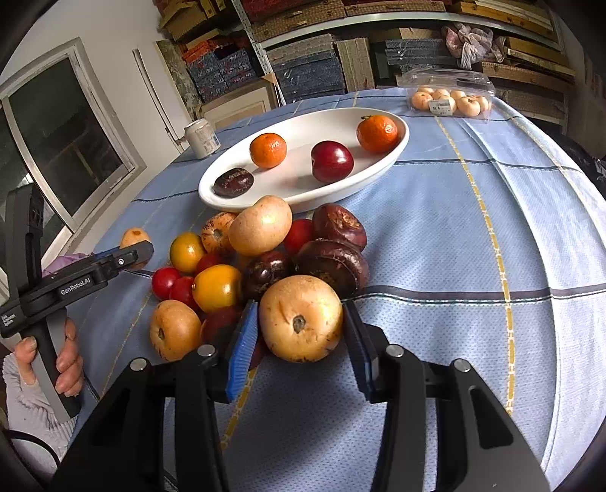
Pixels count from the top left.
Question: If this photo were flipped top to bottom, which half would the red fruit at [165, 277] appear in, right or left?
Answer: Left

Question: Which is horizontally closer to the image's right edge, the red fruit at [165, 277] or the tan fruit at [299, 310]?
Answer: The tan fruit

